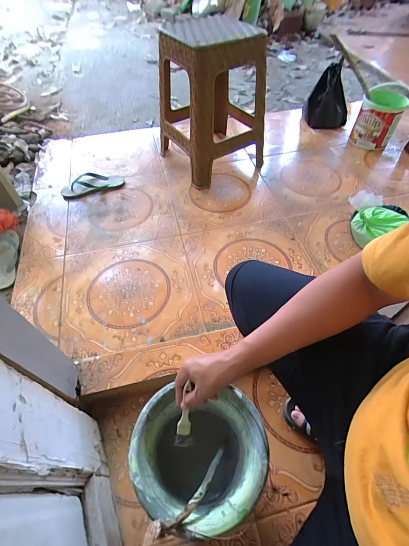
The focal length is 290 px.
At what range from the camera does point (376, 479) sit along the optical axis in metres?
0.289

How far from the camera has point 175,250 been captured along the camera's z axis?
98.3 cm

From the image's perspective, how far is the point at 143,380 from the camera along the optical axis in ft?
2.279

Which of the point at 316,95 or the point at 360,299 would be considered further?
the point at 316,95

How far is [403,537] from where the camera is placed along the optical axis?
10.21 inches

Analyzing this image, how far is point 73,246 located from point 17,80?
1.744 m

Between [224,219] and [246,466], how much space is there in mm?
761

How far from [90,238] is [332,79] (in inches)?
49.57

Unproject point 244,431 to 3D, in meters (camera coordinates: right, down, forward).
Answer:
(0.082, 0.328, 0.601)

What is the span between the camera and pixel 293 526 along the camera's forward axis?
1.917 feet

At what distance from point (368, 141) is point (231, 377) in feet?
4.375

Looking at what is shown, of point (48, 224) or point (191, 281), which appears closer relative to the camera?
point (191, 281)

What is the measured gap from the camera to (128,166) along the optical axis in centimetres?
130.0

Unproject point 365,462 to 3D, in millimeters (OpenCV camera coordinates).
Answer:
(175, 207, 315)

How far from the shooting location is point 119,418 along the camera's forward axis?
0.699 meters

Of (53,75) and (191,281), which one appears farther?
(53,75)

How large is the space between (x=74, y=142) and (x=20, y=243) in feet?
2.146

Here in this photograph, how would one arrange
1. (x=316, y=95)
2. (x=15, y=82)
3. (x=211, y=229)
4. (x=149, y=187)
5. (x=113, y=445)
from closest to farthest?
(x=113, y=445)
(x=211, y=229)
(x=149, y=187)
(x=316, y=95)
(x=15, y=82)

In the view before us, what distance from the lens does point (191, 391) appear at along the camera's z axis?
49.3cm

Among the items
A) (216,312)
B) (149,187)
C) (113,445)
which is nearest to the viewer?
(113,445)

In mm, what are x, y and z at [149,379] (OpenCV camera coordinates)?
(-133, 258, 698)

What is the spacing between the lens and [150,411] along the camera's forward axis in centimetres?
56.1

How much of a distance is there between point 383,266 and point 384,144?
1.273 metres
